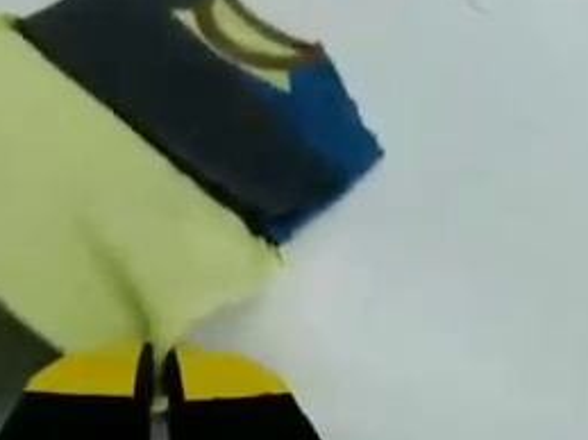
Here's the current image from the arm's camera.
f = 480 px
Prompt: How far off is pixel column 452, row 257 from whoever took this picture? Measure in cm. Reply in plain English.
Response: The range from the camera to pixel column 452, row 257 is 39.3 cm.

Prompt: Could you estimate how far pixel column 318, row 343 is from the camera? Measure in cm. Reply in plain English.
Response: From where the picture was taken, pixel column 318, row 343 is about 33.7 cm away.

Prompt: What is the direct line distance between pixel column 425, row 162 and pixel column 452, row 257? Measure in cm. Reply in plain English.
Response: A string stretched from pixel column 425, row 162 to pixel column 452, row 257 would measure 9.0 cm.

Prompt: Work out how far pixel column 425, row 162 is from the camera's viewpoint. Measure in cm. Reply in plain English.
Response: The depth of pixel column 425, row 162 is 42.6 cm.

